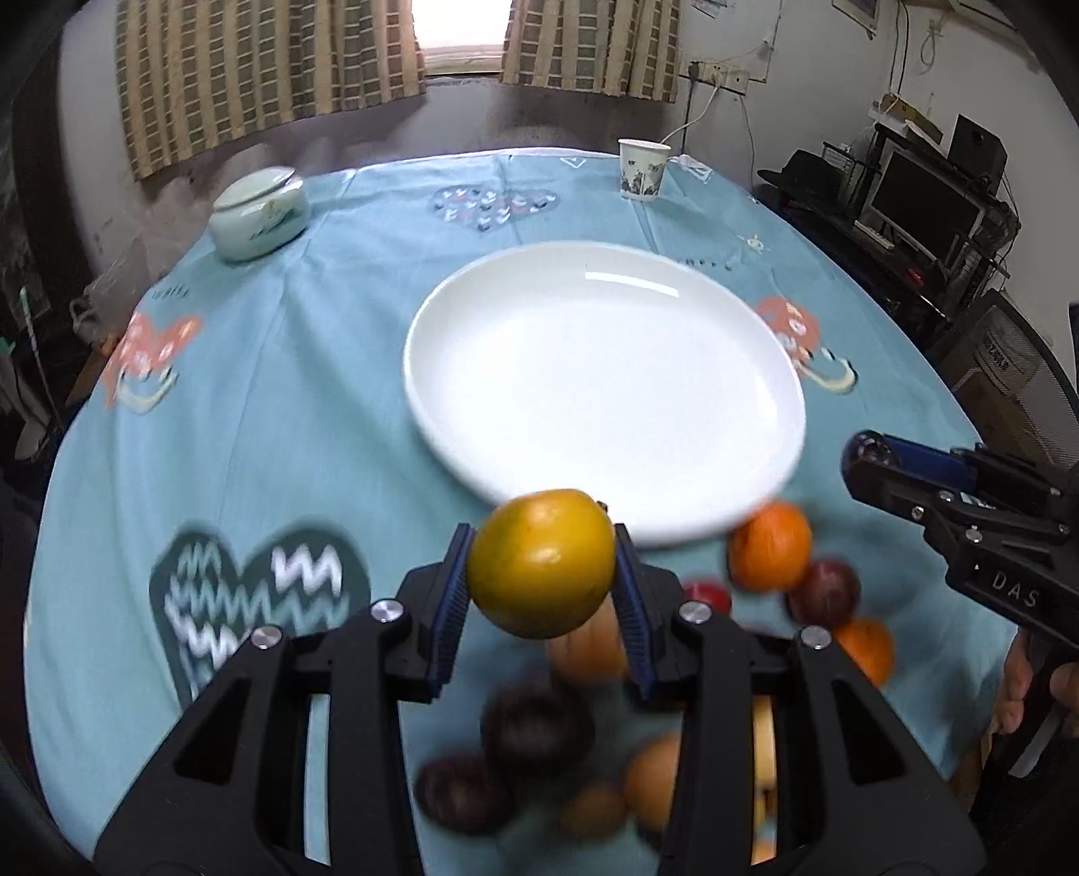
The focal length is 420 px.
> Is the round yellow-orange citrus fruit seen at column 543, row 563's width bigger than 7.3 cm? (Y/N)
N
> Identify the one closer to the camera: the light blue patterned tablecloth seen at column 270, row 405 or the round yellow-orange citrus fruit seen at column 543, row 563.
round yellow-orange citrus fruit
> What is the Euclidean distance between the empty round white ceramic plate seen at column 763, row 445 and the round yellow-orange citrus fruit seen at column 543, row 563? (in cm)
19
